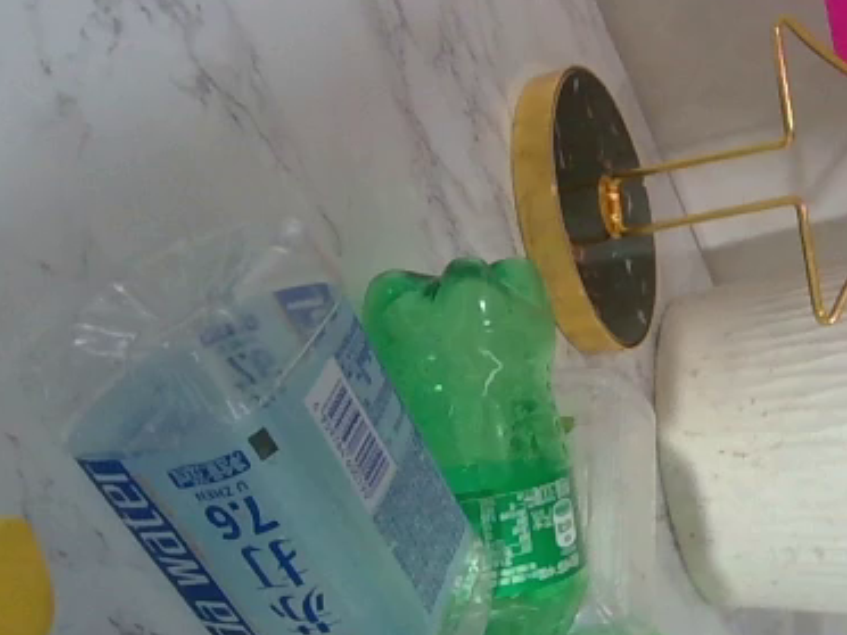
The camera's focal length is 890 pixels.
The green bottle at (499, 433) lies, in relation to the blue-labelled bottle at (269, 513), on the right side of it in the image.
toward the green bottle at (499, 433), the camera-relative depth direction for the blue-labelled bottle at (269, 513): farther
